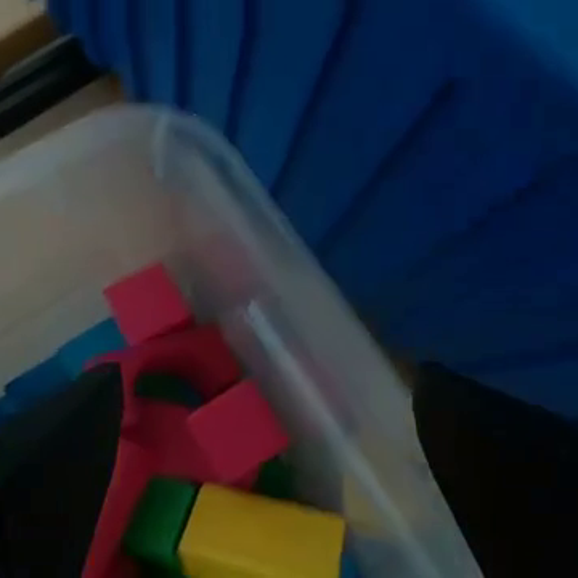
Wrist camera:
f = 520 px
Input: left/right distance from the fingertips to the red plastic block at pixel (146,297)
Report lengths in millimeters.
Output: 45 left
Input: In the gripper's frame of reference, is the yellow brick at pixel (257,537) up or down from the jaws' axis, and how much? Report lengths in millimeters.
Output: 101 down
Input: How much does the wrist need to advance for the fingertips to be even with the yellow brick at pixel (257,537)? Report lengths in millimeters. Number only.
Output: 59
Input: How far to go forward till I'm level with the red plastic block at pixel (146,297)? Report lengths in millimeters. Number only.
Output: 117
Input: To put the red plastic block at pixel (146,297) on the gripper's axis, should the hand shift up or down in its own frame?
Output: down
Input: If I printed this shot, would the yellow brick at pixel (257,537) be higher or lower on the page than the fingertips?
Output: lower
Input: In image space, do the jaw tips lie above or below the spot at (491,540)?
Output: above
